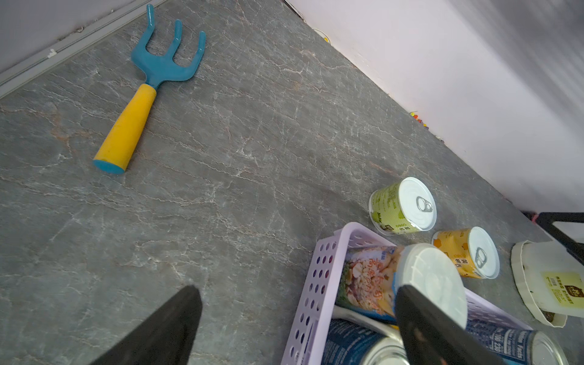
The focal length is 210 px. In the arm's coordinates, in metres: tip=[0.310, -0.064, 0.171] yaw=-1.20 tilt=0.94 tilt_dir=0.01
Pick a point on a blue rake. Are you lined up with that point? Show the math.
Blue rake: at (142, 95)
Going straight down, the gripper lands at: (233, 280)
Gap right in the picture ~ -0.124 m
Gap up in the picture ~ 0.183 m
Picture right, in the arm's axes = (cos(yaw), sin(yaw)) = (cos(-1.20), sin(-1.20)) = (0.362, -0.932)
Picture up, in the arm's axes = (-sin(yaw), cos(yaw)) = (0.932, 0.362)
Move = gap right * picture right + gap up * picture up = -0.124 * (0.362, -0.932) + 0.183 * (0.932, 0.362) = (0.126, 0.182) m
Goal = tip + move = (0.310, -0.064) + (0.126, 0.182) = (0.436, 0.118) m
Length of the move = sqrt(0.126**2 + 0.182**2) = 0.221 m
Lined up (within 0.02 m)? 0.221 >= 0.02, so no
